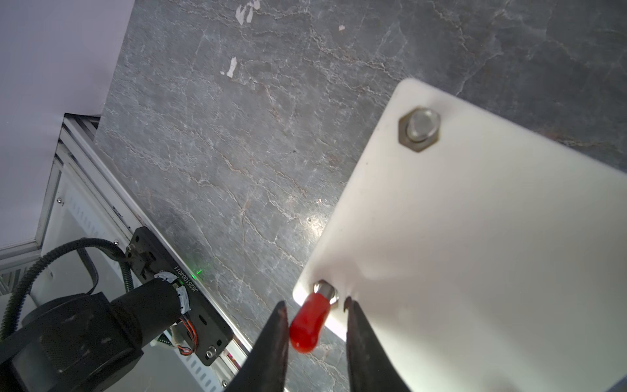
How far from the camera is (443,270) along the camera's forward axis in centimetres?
8.4

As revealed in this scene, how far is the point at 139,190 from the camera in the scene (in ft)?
1.023

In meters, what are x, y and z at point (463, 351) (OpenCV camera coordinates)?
(0.058, 0.059, 0.086)

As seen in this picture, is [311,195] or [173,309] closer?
[311,195]

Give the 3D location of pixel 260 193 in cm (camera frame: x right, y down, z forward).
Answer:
(-5.9, 0.3, 24.0)

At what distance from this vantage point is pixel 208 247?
0.280m

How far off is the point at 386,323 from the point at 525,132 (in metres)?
0.084

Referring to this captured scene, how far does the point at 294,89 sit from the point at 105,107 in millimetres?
298

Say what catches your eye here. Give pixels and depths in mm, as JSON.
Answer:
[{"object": "box", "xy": [475, 253], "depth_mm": 79}]

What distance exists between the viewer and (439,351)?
8.9 centimetres

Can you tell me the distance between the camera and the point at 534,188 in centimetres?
7.1

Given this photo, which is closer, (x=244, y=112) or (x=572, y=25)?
(x=572, y=25)

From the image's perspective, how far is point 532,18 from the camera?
145mm

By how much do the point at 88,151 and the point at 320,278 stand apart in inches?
17.04

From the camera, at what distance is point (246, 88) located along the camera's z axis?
0.228 m

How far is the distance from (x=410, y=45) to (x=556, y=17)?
0.087 meters

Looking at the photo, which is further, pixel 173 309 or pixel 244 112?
pixel 173 309

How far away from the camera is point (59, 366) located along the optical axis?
0.177 meters
